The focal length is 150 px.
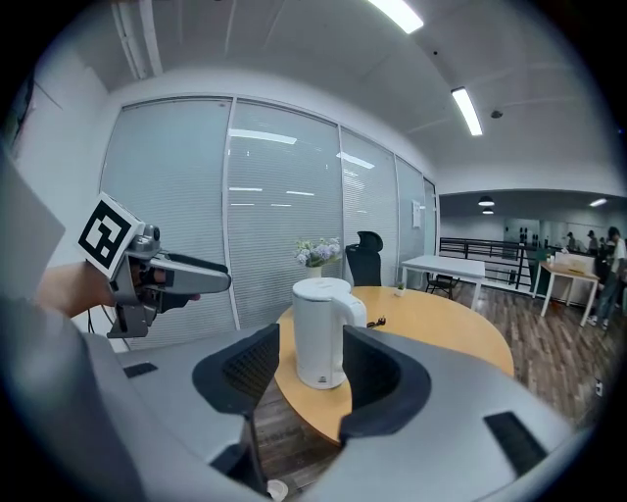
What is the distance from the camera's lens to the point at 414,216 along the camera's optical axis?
2192 mm

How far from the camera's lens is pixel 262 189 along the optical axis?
1078 millimetres

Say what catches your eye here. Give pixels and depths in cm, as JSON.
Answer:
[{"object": "kettle", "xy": [323, 334], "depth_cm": 26.8}]

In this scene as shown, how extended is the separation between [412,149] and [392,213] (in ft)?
5.239

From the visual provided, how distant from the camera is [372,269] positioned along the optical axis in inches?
43.08

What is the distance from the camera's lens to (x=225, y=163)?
35.98 inches

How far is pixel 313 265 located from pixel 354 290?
0.498 meters

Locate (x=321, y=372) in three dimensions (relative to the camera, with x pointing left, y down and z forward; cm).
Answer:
(-2.1, 27.0, 27.8)

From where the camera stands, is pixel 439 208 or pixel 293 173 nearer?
pixel 293 173

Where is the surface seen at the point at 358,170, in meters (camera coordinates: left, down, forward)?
(-0.519, -0.927, 1.519)

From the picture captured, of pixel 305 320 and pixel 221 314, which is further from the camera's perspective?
pixel 221 314

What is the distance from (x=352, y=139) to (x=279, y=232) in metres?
1.393

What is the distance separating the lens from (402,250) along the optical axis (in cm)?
205.7

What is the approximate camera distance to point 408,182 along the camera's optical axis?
205.6 centimetres

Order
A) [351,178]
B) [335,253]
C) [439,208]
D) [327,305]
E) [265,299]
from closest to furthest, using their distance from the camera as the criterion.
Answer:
[327,305]
[335,253]
[265,299]
[351,178]
[439,208]

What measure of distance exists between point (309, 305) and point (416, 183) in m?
3.030

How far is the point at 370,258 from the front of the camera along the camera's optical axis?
110.5 cm

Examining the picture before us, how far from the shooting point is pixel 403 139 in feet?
6.437
